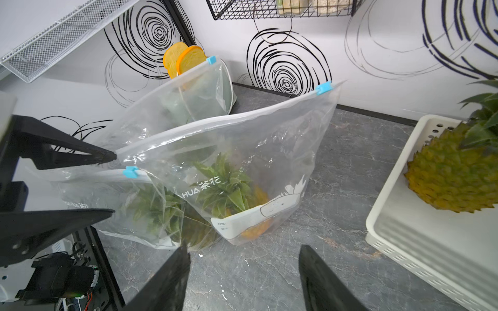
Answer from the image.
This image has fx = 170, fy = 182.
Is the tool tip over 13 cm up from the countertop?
Yes.
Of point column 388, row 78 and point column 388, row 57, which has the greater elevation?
Point column 388, row 57.
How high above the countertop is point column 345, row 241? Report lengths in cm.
0.0 cm.
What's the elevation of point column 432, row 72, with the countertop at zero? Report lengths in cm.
10.0 cm.
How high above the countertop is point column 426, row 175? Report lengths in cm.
7.8 cm.
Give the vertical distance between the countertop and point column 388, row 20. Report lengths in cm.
19.3 cm.
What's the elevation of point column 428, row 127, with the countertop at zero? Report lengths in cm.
6.3 cm.
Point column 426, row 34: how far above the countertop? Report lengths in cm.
17.0 cm.
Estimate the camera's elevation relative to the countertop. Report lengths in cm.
41.1 cm.
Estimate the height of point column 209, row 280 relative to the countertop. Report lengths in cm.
0.0 cm.
